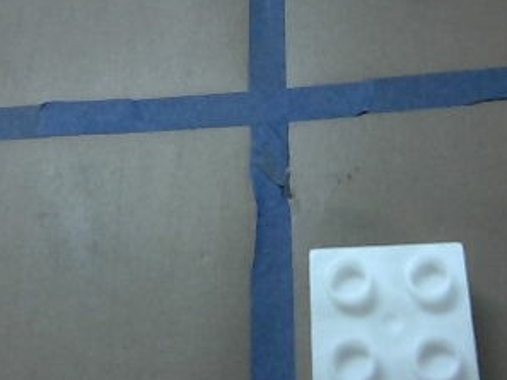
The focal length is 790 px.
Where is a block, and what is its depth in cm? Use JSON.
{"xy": [393, 331], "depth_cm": 15.7}
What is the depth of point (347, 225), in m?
0.188
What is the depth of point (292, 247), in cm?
18.8
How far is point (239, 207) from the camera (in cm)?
19.5
